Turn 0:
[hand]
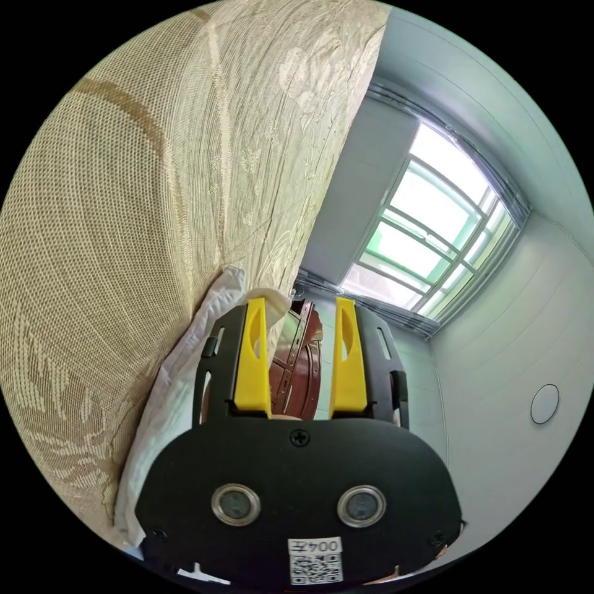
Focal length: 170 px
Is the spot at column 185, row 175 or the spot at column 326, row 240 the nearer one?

the spot at column 185, row 175

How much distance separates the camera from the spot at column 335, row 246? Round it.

~419cm

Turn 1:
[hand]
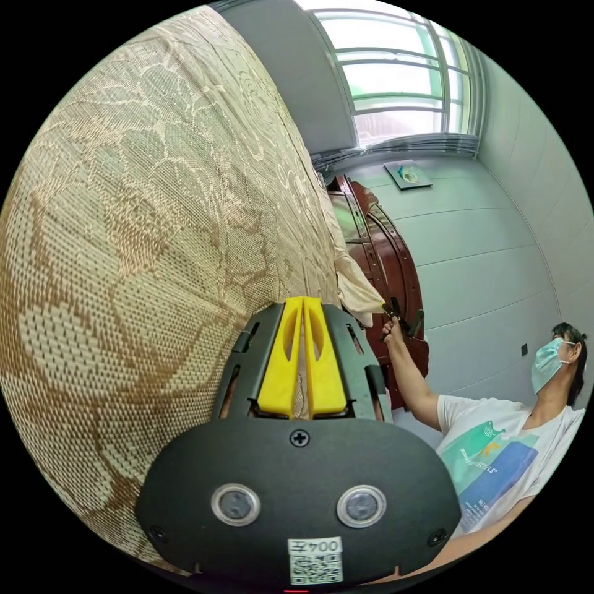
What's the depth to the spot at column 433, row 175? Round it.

~269cm

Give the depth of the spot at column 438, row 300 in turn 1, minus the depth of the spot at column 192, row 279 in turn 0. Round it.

217cm

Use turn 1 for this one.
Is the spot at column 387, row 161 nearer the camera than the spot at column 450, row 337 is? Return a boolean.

false

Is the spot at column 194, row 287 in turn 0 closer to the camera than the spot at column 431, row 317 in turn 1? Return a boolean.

true

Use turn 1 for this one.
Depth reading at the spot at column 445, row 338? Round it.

~230cm

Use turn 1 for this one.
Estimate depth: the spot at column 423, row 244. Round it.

~268cm

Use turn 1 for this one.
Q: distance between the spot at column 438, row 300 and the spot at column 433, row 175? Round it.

~306cm

